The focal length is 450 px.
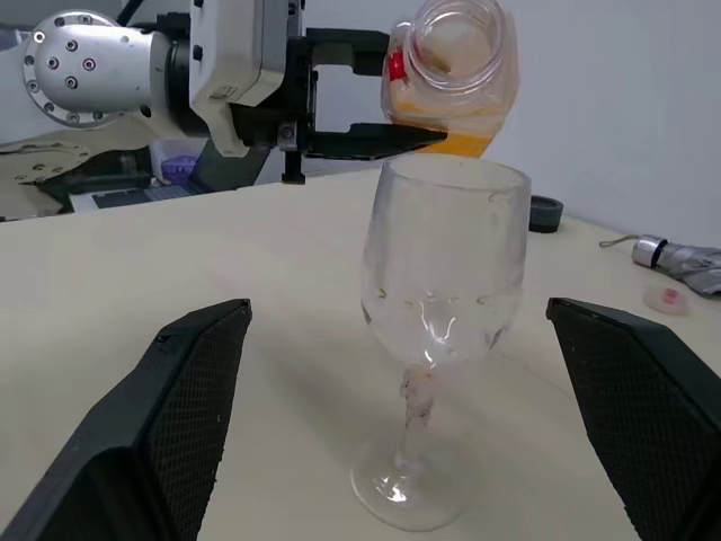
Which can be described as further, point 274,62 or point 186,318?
point 274,62

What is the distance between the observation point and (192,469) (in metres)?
0.068

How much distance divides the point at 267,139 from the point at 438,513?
212 millimetres

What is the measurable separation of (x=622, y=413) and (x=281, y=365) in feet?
0.912

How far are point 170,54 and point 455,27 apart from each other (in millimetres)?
141

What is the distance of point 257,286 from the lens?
43.6 cm

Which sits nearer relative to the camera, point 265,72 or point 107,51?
point 265,72

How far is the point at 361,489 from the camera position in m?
0.241

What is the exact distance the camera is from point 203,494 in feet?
0.236

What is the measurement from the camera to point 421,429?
238 mm

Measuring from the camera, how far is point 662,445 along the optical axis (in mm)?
65

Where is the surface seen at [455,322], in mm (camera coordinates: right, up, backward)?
(41, -21, -180)

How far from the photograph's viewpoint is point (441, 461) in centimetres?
26.1

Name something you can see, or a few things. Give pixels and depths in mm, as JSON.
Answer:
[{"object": "drink", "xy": [451, 123], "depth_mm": 215}]

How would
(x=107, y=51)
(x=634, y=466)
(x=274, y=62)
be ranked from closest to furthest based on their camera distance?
(x=634, y=466), (x=274, y=62), (x=107, y=51)

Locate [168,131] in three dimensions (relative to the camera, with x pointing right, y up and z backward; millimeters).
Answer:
(-102, 77, -242)

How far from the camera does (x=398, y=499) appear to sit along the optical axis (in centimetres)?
23.7

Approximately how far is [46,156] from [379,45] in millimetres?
190
